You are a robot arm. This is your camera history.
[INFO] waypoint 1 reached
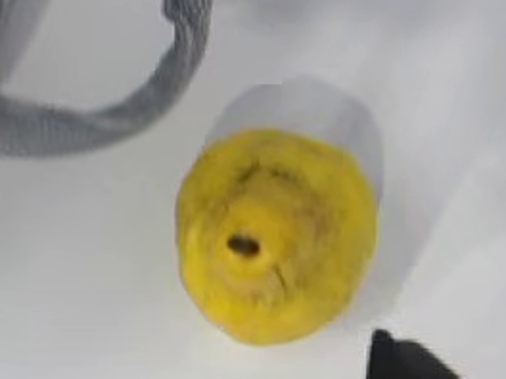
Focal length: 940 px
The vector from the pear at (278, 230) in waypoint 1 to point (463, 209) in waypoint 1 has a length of 0.097 metres.
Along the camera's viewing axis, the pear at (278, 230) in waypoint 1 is 0.296 metres out.
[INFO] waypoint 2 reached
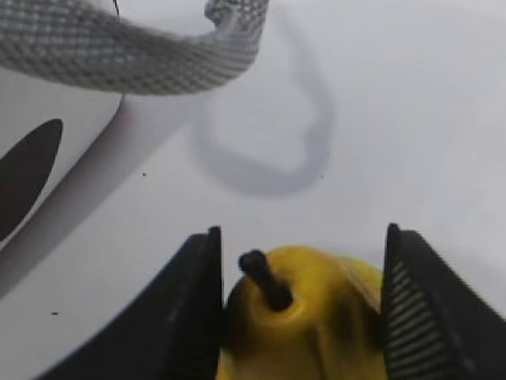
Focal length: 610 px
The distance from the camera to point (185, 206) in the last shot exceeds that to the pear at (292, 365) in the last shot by 0.157 metres.
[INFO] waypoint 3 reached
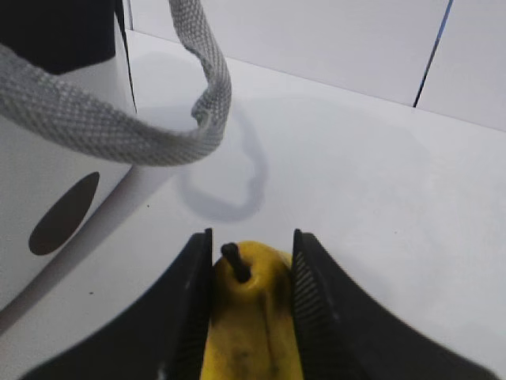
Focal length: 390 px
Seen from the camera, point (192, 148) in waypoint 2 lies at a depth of 0.294 metres.
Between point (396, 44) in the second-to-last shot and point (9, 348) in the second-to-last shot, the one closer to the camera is point (9, 348) in the second-to-last shot.
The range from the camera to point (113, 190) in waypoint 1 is 0.366 metres.
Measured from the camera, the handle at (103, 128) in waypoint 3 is 0.109 metres away.
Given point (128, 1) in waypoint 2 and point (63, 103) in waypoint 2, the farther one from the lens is point (128, 1) in waypoint 2.
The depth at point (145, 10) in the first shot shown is 0.380 metres.
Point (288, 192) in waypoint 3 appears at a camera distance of 0.300 metres.
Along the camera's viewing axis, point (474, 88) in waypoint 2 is 0.325 metres out.
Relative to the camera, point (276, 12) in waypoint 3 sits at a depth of 0.454 metres.
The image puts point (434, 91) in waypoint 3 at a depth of 0.416 metres.
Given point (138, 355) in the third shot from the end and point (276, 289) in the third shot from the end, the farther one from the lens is point (138, 355) in the third shot from the end.
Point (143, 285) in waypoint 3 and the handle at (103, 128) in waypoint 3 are 0.140 metres apart.
